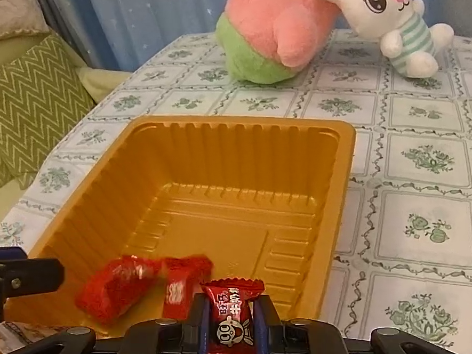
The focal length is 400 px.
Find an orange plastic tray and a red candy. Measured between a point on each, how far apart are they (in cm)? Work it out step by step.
Orange plastic tray: pixel (251, 194), depth ≈ 37.2 cm
Red candy: pixel (124, 281), depth ≈ 28.4 cm
Difference across the image ≈ 11.8 cm
Depth difference = 37.2 - 28.4 = 8.8 cm
Distance = sqrt(difference across the image^2 + depth difference^2) = sqrt(11.8^2 + 8.8^2) = 14.7 cm
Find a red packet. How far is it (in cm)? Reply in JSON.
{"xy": [230, 332], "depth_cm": 12.8}
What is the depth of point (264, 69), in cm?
47.9
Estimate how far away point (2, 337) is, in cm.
20.9
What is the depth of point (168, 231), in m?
0.358
